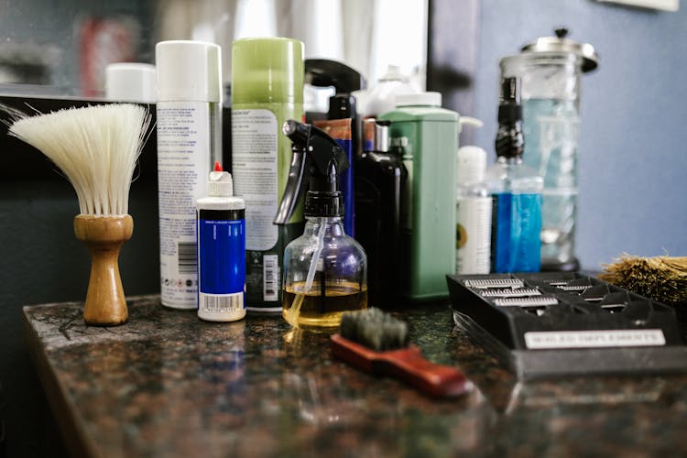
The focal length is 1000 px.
The white bristle shaving brush at (95,186) appears at a camera distance of 0.827 m.
The actual length of the white bristle shaving brush at (95,186) is close to 0.182 m.
The longest visible dimension of the green aerosol can at (267,156) is 0.238 m.
